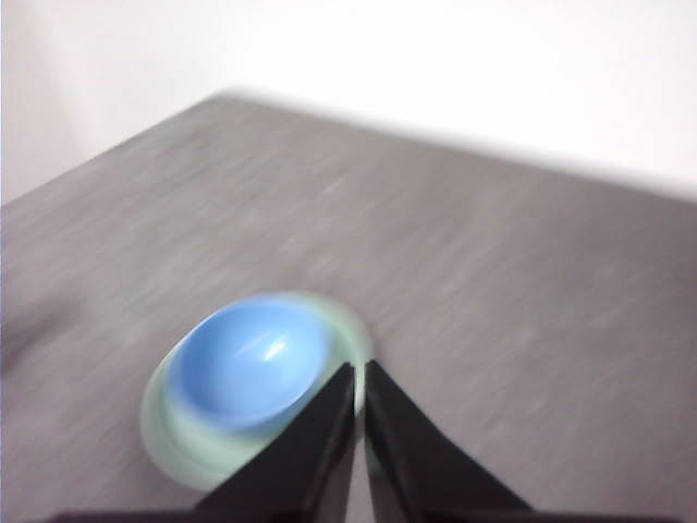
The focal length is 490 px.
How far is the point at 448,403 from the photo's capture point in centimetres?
45.0

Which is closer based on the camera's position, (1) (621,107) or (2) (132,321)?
(2) (132,321)

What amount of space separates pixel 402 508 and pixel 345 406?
0.026m

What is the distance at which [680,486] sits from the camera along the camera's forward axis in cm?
38.3

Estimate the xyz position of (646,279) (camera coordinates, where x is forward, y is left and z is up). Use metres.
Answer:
(0.560, -0.328, -0.022)

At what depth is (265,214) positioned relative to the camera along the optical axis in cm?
70.7

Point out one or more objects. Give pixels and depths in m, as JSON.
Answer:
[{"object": "green plate", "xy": [175, 437], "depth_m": 0.443}, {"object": "blue bowl", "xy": [253, 361], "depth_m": 0.486}]

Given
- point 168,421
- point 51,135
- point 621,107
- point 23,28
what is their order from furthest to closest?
point 51,135 > point 23,28 > point 621,107 > point 168,421

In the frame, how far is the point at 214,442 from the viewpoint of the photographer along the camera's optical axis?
1.416ft

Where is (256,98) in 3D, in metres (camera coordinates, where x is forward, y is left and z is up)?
(0.998, 0.204, 0.328)

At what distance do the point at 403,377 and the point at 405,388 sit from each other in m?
0.013

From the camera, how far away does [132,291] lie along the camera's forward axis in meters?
0.595

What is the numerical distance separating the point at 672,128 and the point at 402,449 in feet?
2.336

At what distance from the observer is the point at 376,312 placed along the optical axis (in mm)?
546

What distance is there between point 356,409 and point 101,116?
1.220 metres

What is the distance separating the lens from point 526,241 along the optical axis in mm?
625

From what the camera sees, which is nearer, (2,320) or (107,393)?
(107,393)

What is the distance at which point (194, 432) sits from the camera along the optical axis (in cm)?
44.2
